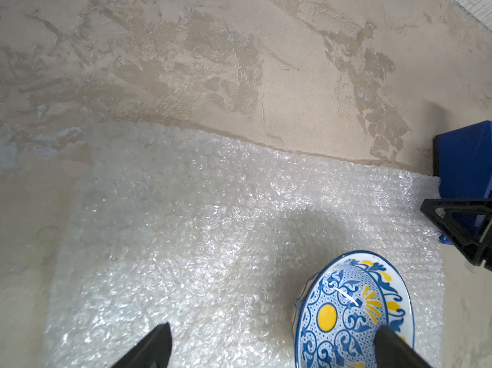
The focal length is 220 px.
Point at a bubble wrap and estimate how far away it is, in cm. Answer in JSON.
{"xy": [207, 219], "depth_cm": 17.5}
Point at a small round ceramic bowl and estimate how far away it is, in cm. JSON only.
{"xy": [353, 298], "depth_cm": 21.7}
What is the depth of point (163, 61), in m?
0.172
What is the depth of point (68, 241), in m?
0.139
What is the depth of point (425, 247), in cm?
28.6
